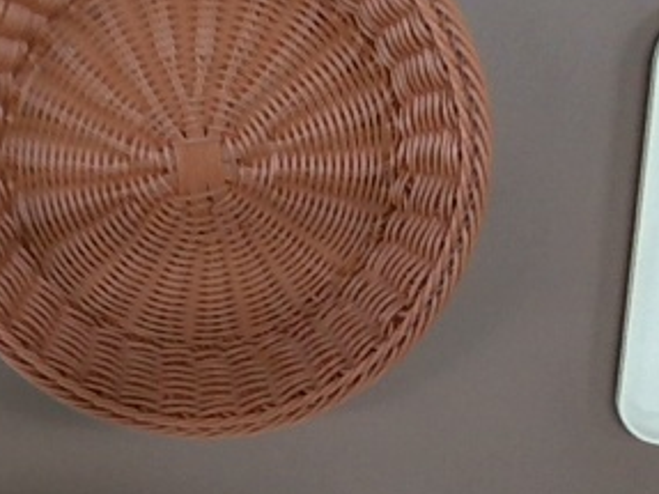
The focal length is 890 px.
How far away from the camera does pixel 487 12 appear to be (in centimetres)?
51.1

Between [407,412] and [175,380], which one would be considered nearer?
[175,380]

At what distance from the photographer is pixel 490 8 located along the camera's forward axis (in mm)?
511

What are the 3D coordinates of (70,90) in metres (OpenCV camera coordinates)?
(-0.140, -0.085, 0.477)

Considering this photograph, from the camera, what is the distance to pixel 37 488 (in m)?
0.540

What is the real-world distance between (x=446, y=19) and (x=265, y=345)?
202 mm

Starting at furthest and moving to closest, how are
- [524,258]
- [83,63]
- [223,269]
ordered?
[524,258] → [223,269] → [83,63]

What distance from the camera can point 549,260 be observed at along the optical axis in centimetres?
55.3

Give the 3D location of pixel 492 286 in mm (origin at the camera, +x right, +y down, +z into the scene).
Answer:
(95, 24, 552)

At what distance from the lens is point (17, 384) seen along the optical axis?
521mm

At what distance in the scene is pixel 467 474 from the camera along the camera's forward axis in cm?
58.2

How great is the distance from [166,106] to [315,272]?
0.127 meters

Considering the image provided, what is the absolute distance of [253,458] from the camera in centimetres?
55.7

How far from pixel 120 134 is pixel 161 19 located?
0.065 meters

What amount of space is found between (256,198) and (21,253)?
5.36 inches

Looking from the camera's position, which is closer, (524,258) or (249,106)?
(249,106)

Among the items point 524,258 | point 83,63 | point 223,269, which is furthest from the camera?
point 524,258

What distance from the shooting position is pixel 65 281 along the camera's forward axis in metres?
0.499

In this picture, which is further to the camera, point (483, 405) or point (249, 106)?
point (483, 405)

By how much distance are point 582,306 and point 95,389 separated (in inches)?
11.61

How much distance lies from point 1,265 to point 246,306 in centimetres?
14.3

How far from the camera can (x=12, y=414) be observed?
20.69 inches

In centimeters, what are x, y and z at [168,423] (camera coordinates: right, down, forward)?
(-8.9, 9.8, 48.2)
